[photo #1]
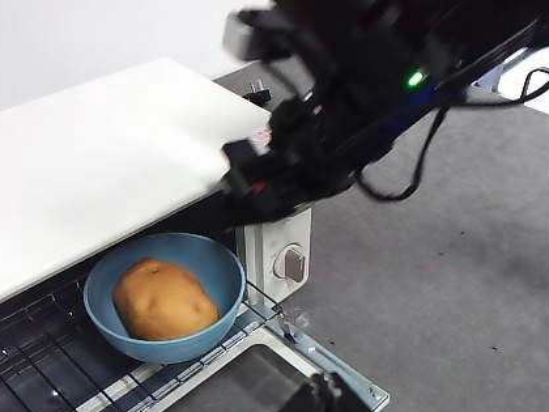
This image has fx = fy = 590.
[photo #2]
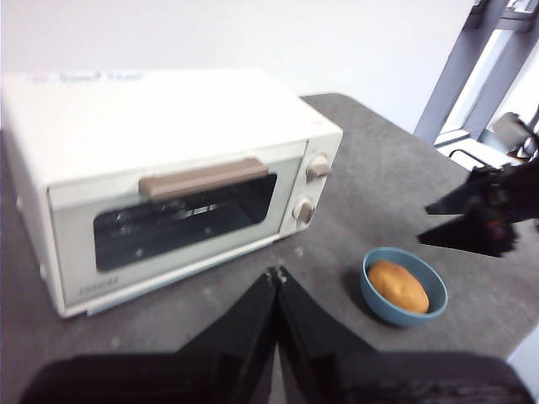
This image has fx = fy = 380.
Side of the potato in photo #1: left.
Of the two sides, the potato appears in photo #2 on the right.
